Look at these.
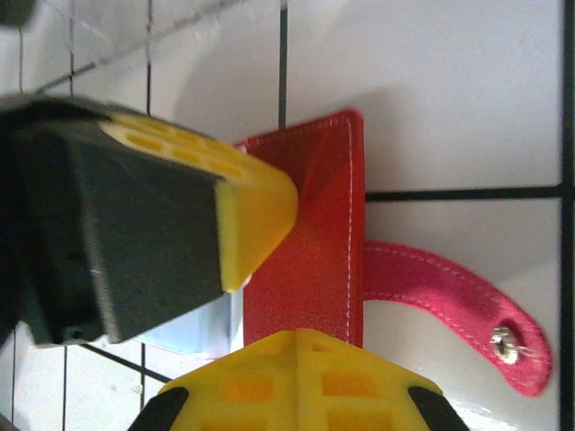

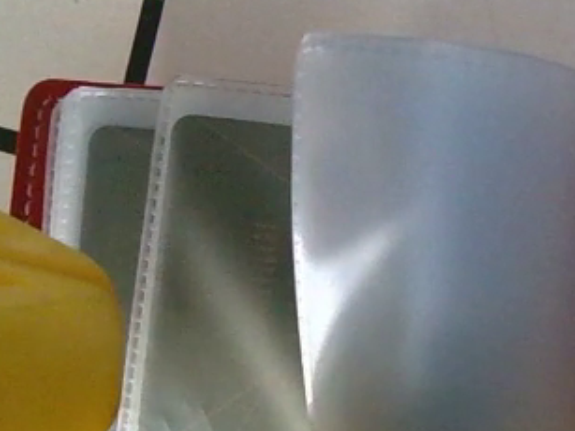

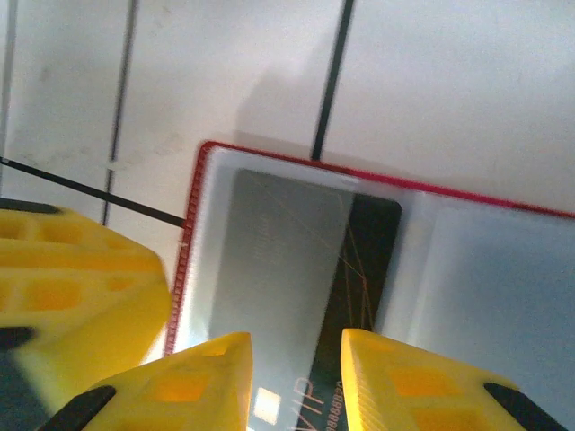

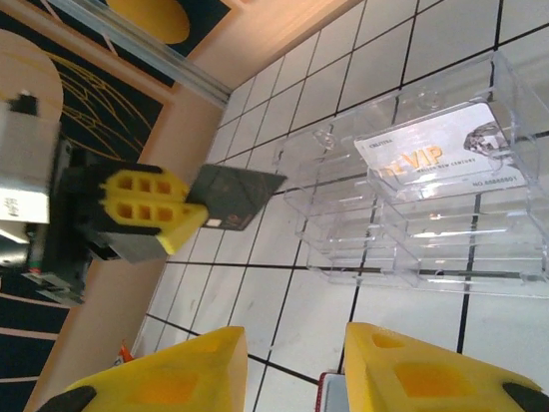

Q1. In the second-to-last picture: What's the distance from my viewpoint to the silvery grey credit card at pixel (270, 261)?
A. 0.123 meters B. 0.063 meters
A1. A. 0.123 meters

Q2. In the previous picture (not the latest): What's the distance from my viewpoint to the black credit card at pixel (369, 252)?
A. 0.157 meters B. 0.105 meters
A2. B. 0.105 meters

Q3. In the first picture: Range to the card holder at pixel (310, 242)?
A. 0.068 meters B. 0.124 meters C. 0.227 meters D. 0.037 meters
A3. B. 0.124 meters

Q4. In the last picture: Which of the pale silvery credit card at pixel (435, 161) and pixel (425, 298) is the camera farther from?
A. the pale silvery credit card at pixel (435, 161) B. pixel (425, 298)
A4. B. pixel (425, 298)

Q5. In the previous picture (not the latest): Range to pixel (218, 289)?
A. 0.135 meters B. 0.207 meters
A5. A. 0.135 meters

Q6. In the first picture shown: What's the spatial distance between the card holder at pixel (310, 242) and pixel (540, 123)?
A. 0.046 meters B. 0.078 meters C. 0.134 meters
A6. B. 0.078 meters

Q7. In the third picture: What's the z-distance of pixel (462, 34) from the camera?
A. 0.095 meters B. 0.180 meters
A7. A. 0.095 meters

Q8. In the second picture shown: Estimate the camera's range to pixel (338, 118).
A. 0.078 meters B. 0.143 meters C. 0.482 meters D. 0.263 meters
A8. A. 0.078 meters

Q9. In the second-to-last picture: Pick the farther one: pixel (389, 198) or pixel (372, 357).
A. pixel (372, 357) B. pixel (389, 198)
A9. B. pixel (389, 198)

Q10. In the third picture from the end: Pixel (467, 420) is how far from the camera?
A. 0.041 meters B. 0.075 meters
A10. B. 0.075 meters

